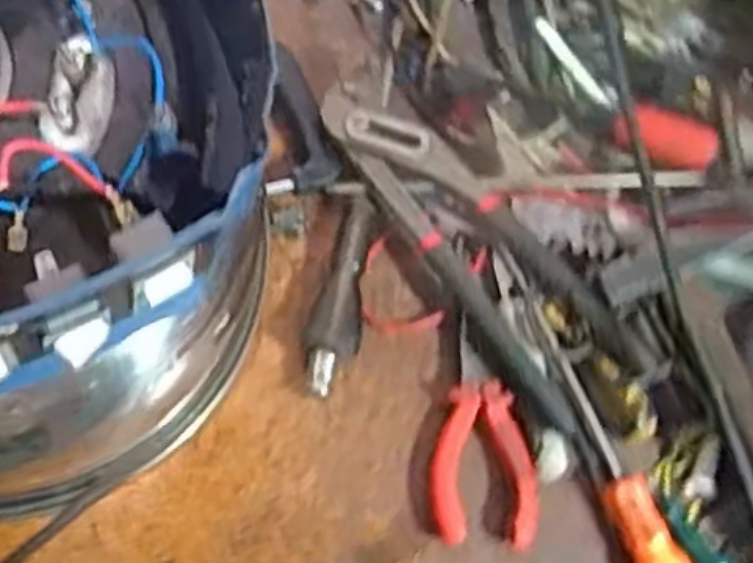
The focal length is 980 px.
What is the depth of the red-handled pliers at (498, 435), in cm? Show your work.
Edge pixels: (462, 374), (462, 543)
Real size across the view: about 9.1 cm
Apparent size = 543 - 374 = 169 px
Distance from the camera = focal length * real size / apparent size = 980 * 9.1 / 169 = 52.8 cm
